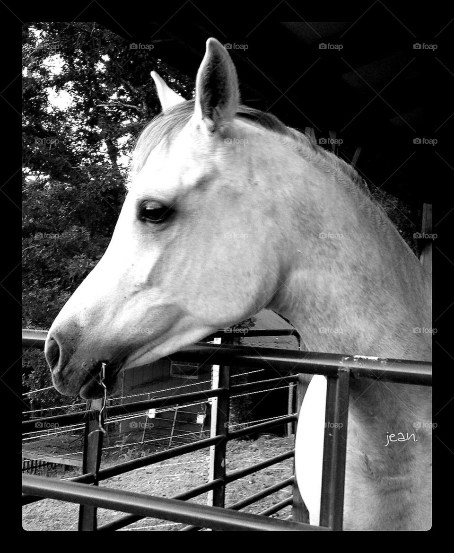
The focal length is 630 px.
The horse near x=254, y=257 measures 65.0 cm across.
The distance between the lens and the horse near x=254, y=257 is 116.1 cm.
